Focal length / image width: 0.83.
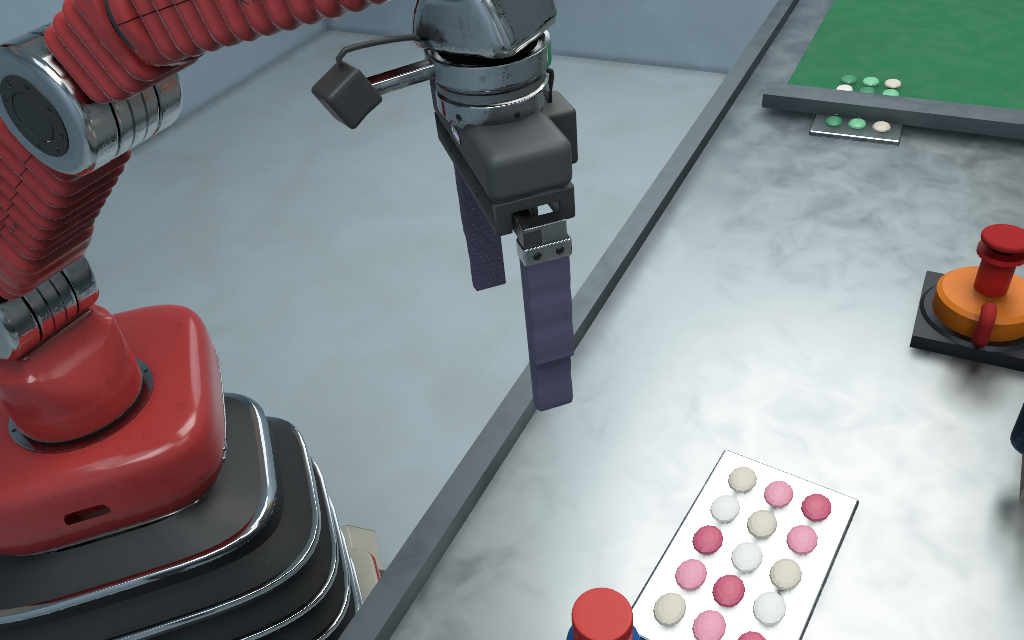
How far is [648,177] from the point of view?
118.41 inches

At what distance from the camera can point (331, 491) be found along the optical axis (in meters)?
2.022

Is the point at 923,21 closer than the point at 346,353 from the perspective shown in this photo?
Yes

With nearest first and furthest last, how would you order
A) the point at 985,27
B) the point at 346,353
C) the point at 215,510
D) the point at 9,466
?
the point at 9,466, the point at 215,510, the point at 985,27, the point at 346,353

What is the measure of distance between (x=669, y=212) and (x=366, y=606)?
75.3 centimetres

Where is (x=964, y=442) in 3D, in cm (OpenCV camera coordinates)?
(47.3, 12.8, 89.0)

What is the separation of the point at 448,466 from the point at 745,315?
1129 millimetres

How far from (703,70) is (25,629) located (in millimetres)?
3281

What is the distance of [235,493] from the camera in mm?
1146

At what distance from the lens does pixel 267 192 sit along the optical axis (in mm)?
3165

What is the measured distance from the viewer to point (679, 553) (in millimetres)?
806

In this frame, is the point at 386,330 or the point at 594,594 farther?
the point at 386,330

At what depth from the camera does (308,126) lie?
11.710ft

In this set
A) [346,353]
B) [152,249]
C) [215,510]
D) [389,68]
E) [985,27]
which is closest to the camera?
[215,510]

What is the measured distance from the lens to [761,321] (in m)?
1.067

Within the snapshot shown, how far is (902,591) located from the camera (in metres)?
0.766

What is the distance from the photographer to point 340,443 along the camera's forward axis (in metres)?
2.141

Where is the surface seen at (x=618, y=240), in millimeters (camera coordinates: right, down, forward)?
(149, -111, 1188)

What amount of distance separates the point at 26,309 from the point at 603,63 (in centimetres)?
323.7

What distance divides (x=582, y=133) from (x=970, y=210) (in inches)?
86.72

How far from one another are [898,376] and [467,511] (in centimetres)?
51.5

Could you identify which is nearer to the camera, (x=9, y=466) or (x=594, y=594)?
(x=594, y=594)

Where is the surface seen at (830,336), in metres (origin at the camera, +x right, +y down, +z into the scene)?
(0.387, 0.020, 1.034)
